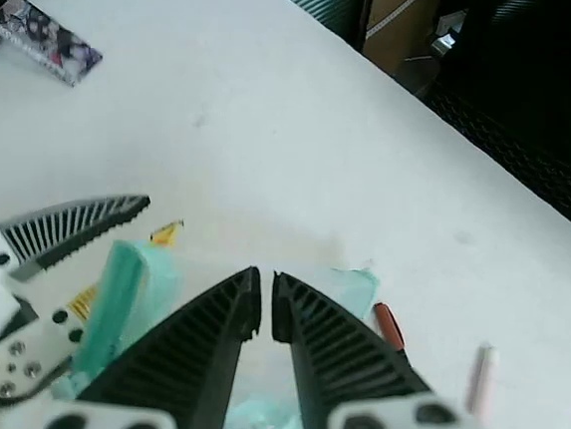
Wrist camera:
### Is it more than 40 inches from the camera to the surface at column 230, row 79? True or false?
False.

### Is it more than 18 inches from the camera to the red pen @ column 386, row 324? True or false?
False.

### Is it more than 30 inches from the camera to the pale pink stick @ column 478, row 377? True or false?
False.

### Is it more than 10 inches from the camera to the small printed card @ column 38, row 32? True or false?
True.

### Is it more than 8.5 inches from the camera to the surface at column 188, row 90? True or false?
True.

